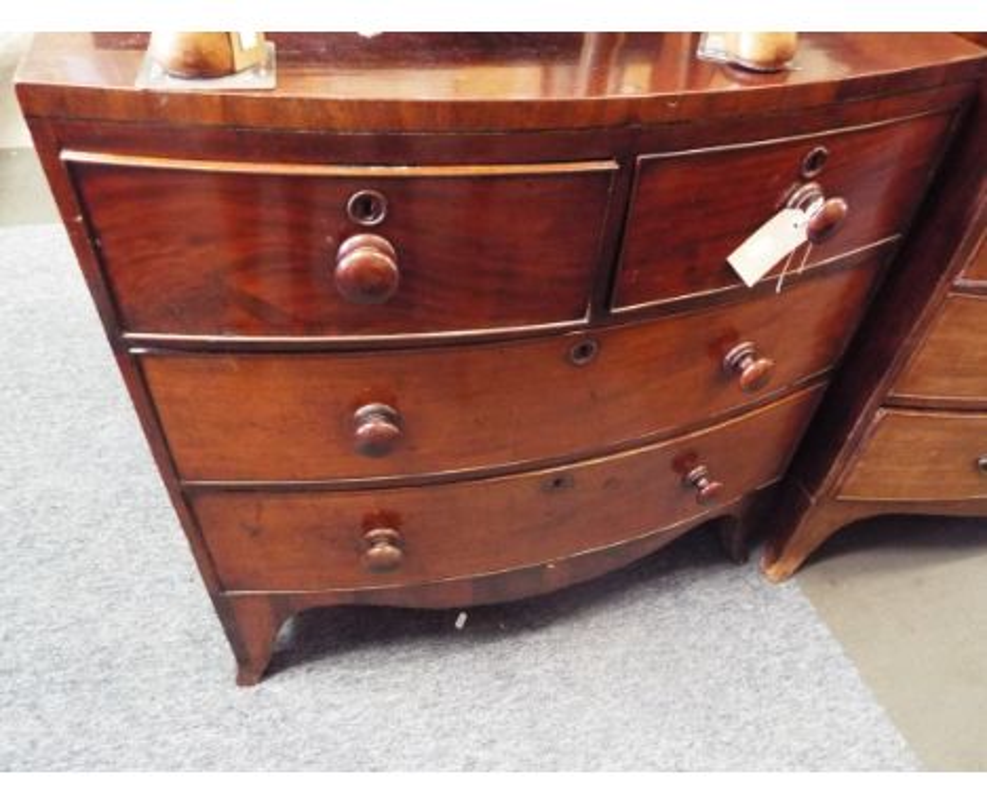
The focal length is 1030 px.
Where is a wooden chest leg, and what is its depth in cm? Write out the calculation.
Location: (804, 530)
Opposite edges: (762, 562), (869, 505)
Size in the image = sqrt((869 - 762)^2 + (562 - 505)^2) = 121 px
True size: about 16.1 cm
Distance from the camera = focal length * true size / size in the image = 1030 * 16.1 / 121 = 137.0 cm
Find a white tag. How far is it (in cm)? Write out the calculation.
Location: (768, 245)
Opposite edges: (737, 273), (804, 214)
Size in the image = sqrt((804 - 737)^2 + (273 - 214)^2) = 89 px
True size: about 8.0 cm
Distance from the camera = focal length * true size / size in the image = 1030 * 8.0 / 89 = 92.6 cm
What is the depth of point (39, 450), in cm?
154.3
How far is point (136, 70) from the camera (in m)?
0.727
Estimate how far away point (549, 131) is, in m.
0.770
